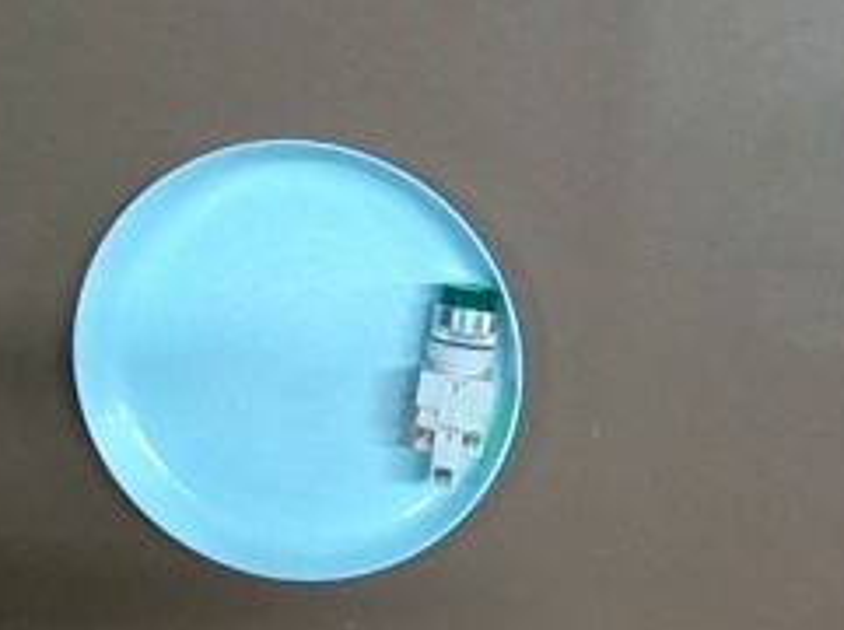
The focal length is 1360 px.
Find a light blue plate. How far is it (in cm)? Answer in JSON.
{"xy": [253, 302], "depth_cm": 56.7}
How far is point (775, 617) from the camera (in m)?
0.62
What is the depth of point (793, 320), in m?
0.58
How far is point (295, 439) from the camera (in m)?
0.58
